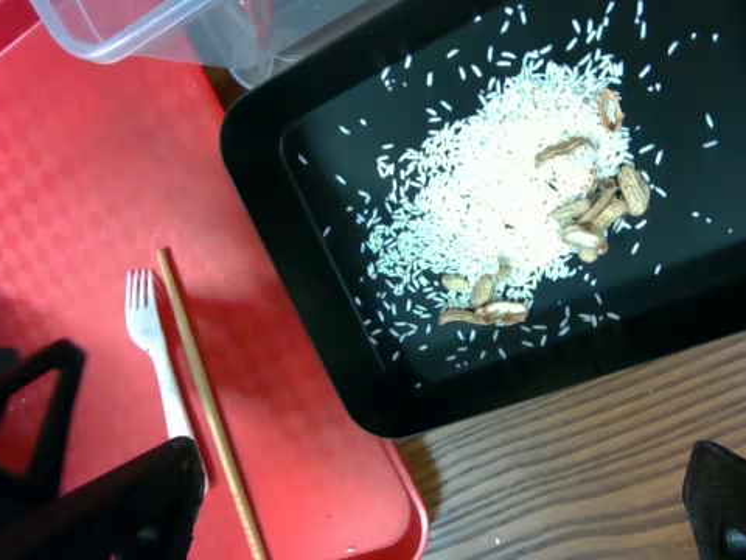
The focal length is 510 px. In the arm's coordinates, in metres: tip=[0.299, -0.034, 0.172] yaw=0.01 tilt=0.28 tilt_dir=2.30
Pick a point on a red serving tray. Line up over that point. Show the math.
Red serving tray: at (90, 181)
Spot straight below the gripper: (507, 272)
Gap right in the picture: about -0.259 m
Gap up in the picture: about 0.047 m
Picture right, in the arm's axes = (cos(yaw), sin(yaw)) = (cos(0.01), sin(0.01)) = (1.000, 0.010)
Picture up, in the arm's axes = (-sin(yaw), cos(yaw)) = (-0.010, 1.000)
Move = gap right * picture right + gap up * picture up = -0.259 * (1.000, 0.010) + 0.047 * (-0.010, 1.000) = (-0.259, 0.044) m
Goal = tip + move = (0.299, -0.034) + (-0.259, 0.044) = (0.040, 0.010) m
Distance to move = sqrt((-0.259)^2 + 0.044^2) = 0.263 m
Already lined up (within 0.02 m)? 0.263 >= 0.02, so no
